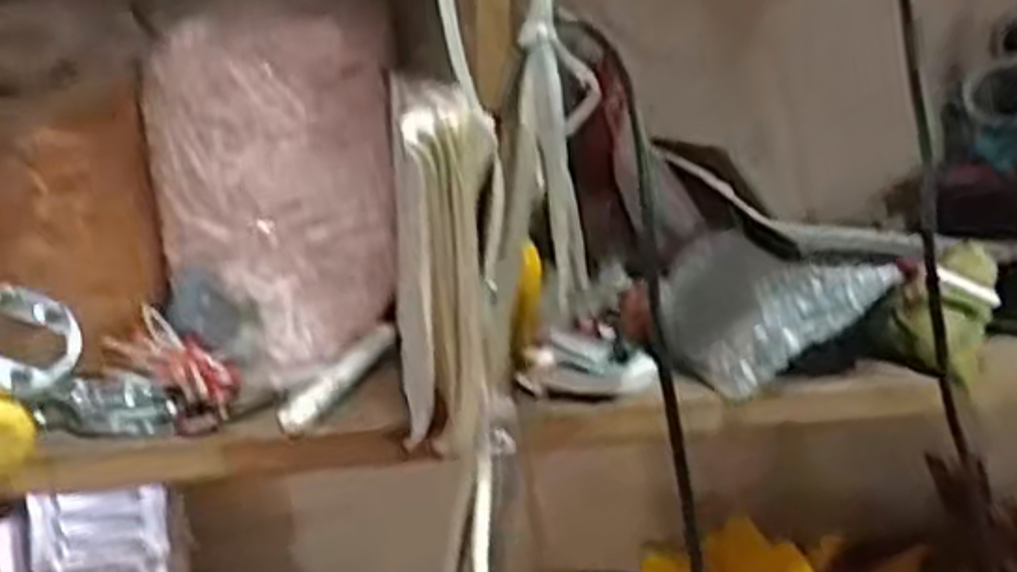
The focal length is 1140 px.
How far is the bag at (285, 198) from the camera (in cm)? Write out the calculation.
Edges: (275, 15), (275, 381)
True size ≈ 16.9 cm
Apparent size = 381 - 15 = 366 px
Distance = focal length · true size / apparent size = 1140 · 16.9 / 366 = 52.6 cm
